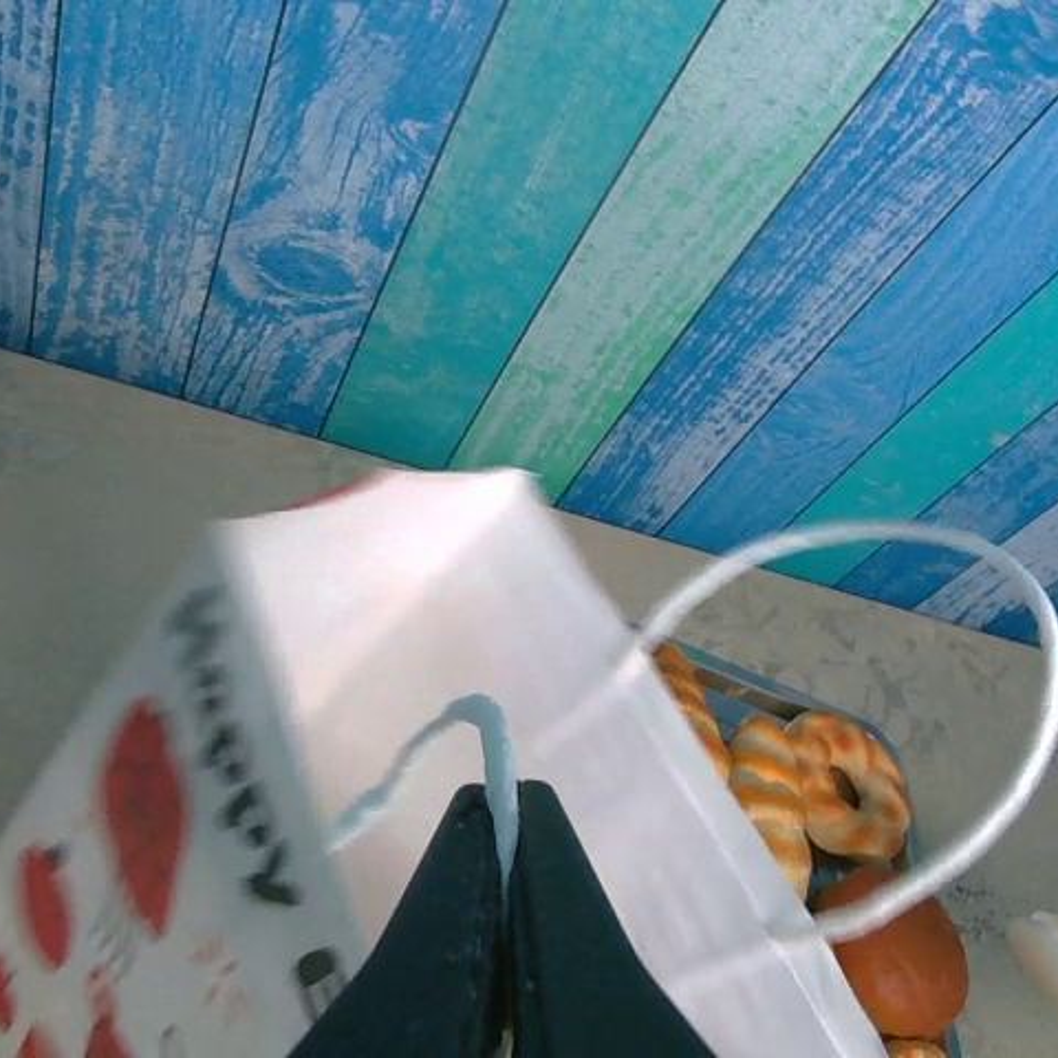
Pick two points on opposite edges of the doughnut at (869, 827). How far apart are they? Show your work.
Actual size ≈ 9.8 cm
Edge pixels: (837, 716), (866, 860)
Size in pixels = sqrt((866 - 837)^2 + (860 - 716)^2) = 147 px
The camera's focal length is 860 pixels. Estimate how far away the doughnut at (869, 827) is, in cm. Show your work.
Depth = focal length * actual size / size in pixels = 860 * 9.8 / 147 = 57.3 cm
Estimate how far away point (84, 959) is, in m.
0.227
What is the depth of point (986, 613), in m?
0.817
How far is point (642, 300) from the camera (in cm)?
54.1
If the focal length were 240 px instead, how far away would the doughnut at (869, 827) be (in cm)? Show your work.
Depth = focal length * actual size / size in pixels = 240 * 9.8 / 147 = 16.0 cm
